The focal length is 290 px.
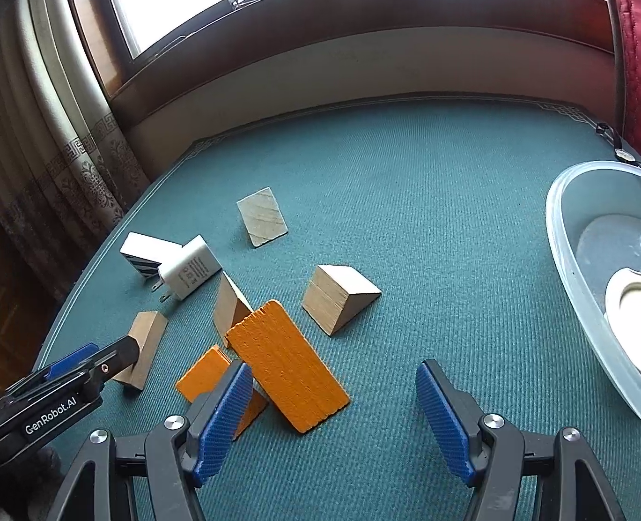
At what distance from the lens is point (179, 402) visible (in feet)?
0.48

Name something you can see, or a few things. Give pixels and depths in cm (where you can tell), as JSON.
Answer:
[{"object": "orange painted slab", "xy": [288, 366], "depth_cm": 12.1}, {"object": "narrower wooden wedge", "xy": [232, 307], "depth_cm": 15.9}, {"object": "plain wooden wedge", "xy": [339, 298], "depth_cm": 14.8}, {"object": "clear plastic tub", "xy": [569, 258]}]

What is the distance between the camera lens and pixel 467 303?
0.14m

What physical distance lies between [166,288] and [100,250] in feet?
0.83

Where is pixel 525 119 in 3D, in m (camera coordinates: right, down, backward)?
(0.259, -0.192, -0.273)

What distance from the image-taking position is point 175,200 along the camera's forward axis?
14.48 inches

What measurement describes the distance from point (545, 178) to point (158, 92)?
27.14 inches

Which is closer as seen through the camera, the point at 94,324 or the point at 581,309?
the point at 581,309

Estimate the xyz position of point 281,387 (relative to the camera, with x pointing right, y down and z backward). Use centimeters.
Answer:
(-1.8, 5.6, -11.8)

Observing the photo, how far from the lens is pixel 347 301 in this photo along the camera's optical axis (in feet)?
0.48

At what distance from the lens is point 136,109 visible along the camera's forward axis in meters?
0.52

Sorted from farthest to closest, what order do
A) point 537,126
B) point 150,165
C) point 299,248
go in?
point 150,165 → point 537,126 → point 299,248

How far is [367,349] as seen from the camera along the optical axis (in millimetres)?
140

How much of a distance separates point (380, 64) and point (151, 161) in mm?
586

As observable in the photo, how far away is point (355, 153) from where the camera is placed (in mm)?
292

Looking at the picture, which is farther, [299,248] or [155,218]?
[155,218]

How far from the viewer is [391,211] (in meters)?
0.21

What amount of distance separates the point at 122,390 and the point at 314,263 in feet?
0.58
